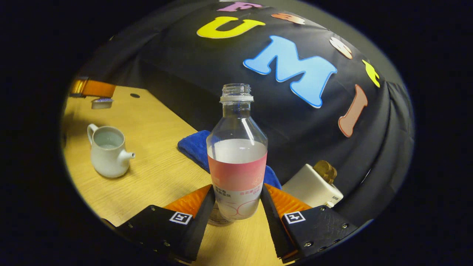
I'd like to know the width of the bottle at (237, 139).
I'd put it at 5.0 cm.
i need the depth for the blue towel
Somewhere near 31.2 cm.
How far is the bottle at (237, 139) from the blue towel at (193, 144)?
Somewhere around 25.7 cm.
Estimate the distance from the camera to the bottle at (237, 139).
Maybe 8.8 cm.
